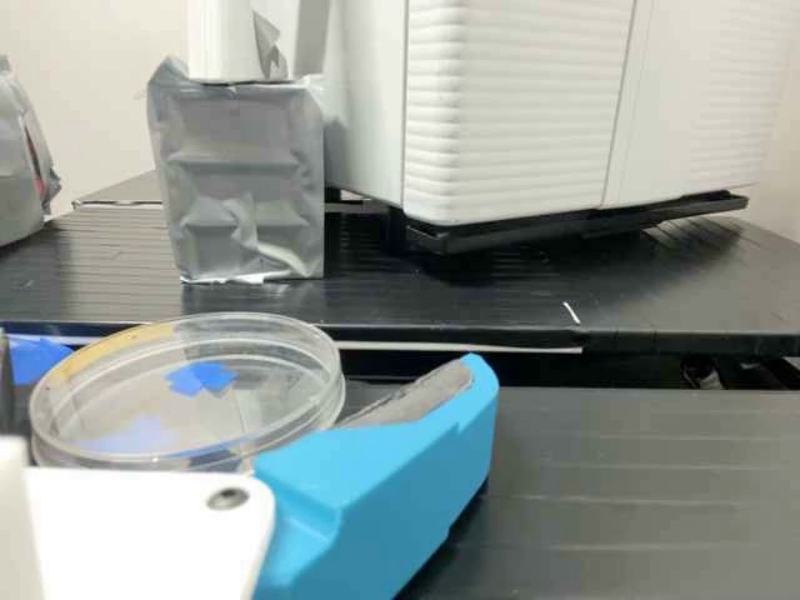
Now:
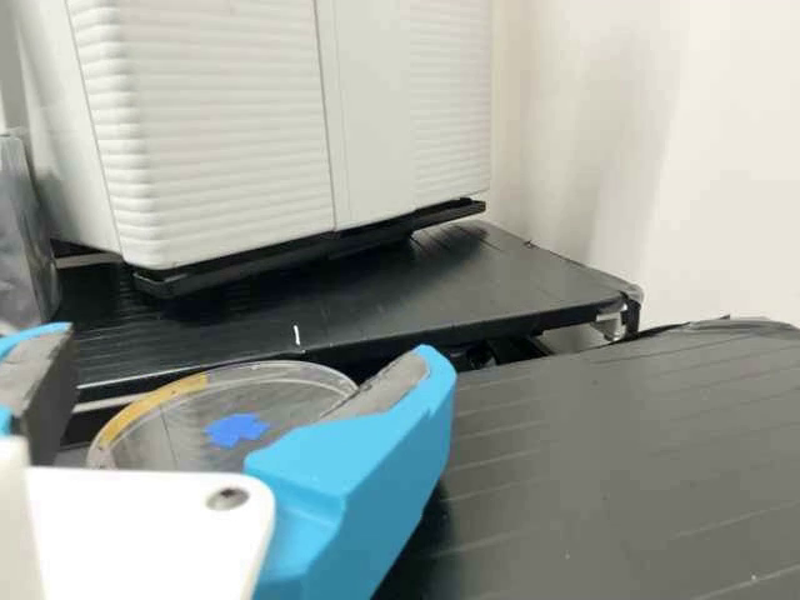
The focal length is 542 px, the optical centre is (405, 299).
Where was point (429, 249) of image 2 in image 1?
[680, 241]
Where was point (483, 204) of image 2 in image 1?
[744, 200]
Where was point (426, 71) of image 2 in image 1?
[730, 44]
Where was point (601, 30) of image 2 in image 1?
out of view
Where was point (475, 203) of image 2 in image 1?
[735, 198]
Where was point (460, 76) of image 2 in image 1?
[762, 53]
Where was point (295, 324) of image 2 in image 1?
[564, 301]
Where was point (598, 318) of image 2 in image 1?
out of view
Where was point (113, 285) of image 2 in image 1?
[361, 235]
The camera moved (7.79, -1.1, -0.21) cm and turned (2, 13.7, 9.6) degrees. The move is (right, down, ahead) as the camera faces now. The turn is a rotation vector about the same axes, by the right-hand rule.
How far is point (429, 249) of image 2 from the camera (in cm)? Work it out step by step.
In image 1: (680, 241)
Lens distortion: small
With the camera's turn undone = (680, 241) rotated by (-2, -13.7, -9.6) degrees = (521, 233)
Shift in x = 521 − 429 = 92 px
Pixels from centre = 521 − 405 = 116 px
Depth = (focal length × move right − pixels from centre × move ahead) ÷ shift = (542 × 7.79 − 116 × (-0.21)) ÷ 92 = (4222.18 − (-24.36)) ÷ 92 = 4246.54 ÷ 92 = 46.2 cm
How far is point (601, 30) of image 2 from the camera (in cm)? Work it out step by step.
In image 1: out of view, so can't triangulate
Depth by eye ≈ 39.6 cm
